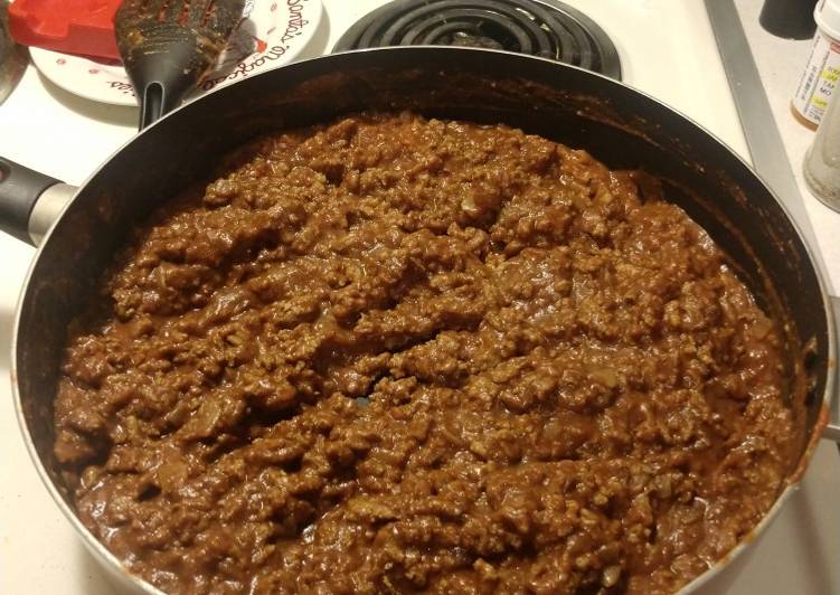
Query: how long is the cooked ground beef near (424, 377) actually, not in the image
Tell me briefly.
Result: Somewhere around 11 inches.
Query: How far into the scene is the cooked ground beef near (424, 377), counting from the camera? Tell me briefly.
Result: Approximately 18 inches.
